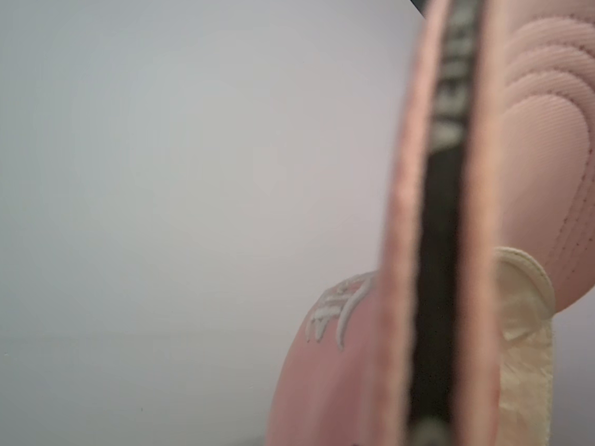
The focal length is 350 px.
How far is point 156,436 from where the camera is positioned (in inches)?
17.60

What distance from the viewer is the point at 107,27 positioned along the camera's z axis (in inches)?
16.43

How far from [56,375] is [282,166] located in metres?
0.337

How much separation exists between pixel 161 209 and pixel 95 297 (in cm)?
10.9

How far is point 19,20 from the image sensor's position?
15.16 inches

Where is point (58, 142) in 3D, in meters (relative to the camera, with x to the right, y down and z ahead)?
(-0.221, -0.069, 0.400)

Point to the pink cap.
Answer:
[439,239]

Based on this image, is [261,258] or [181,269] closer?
[181,269]

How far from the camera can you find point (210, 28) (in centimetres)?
47.0

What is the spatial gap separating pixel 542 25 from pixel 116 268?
44.0 centimetres

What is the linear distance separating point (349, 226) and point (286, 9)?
0.313 meters

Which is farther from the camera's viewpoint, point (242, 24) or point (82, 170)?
point (242, 24)

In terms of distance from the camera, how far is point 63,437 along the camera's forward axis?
40.1 centimetres

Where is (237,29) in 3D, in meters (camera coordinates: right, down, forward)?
(-0.069, -0.225, 0.488)

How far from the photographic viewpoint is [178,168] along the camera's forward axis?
458 millimetres

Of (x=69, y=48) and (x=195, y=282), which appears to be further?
(x=195, y=282)

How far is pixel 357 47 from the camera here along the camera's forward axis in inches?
23.82

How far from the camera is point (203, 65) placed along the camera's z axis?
18.45 inches
